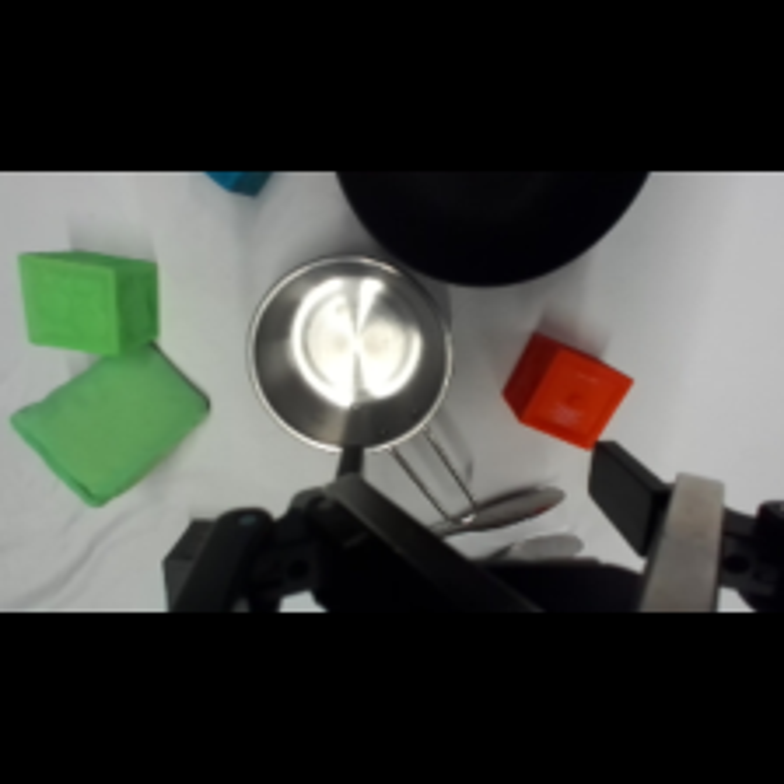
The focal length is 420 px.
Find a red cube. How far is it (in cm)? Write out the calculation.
Location: (565, 393)
Opposite edges: (546, 431), (584, 356)
Size in pixels = √((584 − 546)² + (431 − 356)²) = 84 px
Physical size ≈ 5.3 cm
Distance from the camera = focal length × physical size ÷ size in pixels = 420 × 5.3 ÷ 84 = 26.5 cm
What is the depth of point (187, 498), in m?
0.359
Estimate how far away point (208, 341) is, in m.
0.317
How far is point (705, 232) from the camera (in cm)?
28.8
